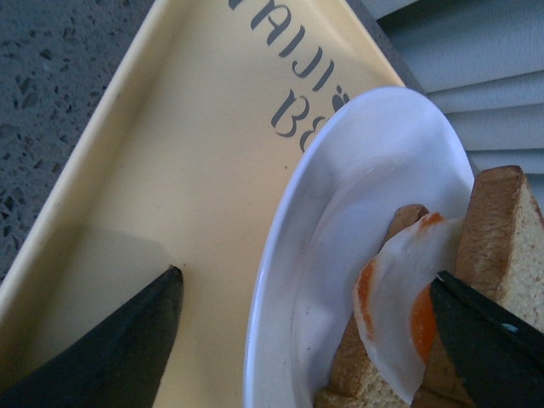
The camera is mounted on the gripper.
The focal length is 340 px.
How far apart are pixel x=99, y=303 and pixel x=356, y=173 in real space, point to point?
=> approximately 113 millimeters
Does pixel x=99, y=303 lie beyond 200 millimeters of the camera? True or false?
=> false
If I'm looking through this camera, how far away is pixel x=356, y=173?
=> approximately 154 millimeters
